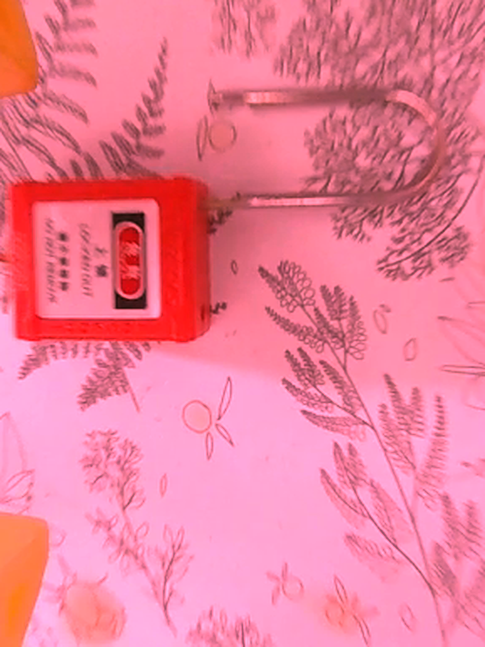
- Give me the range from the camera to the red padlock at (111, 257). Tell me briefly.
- Depth: 15.2 centimetres.
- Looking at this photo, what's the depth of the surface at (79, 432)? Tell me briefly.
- Maybe 18.1 centimetres.
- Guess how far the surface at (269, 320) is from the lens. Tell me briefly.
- Somewhere near 16.9 centimetres.
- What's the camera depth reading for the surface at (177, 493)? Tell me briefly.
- I'd estimate 17.9 centimetres.
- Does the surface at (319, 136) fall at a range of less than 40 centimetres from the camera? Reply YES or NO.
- YES
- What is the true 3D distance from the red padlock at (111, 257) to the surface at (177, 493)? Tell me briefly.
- approx 6.8 centimetres
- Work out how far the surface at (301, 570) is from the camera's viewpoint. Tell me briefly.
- The depth is 17.6 centimetres.
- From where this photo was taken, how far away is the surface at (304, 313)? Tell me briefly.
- 16.7 centimetres.
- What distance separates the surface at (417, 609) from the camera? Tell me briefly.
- Approximately 17.2 centimetres.
